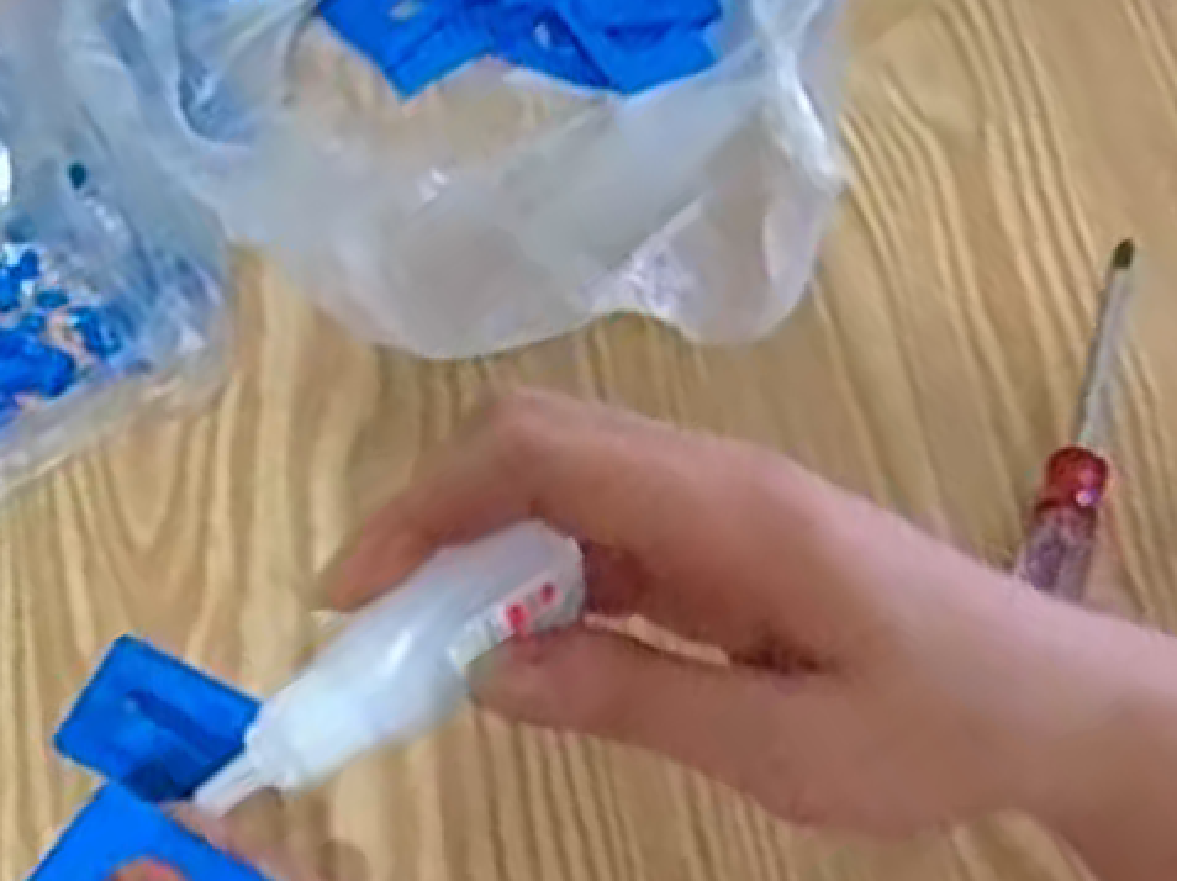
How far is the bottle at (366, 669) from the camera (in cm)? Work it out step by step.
Edges: (202, 813), (570, 538)
Real size ≈ 7.8 cm
Size in the image = √((570 − 202)² + (813 − 538)²) = 459 px
Focal length ≈ 1970 px
Distance from the camera = focal length × real size / size in the image = 1970 × 7.8 / 459 = 33.5 cm
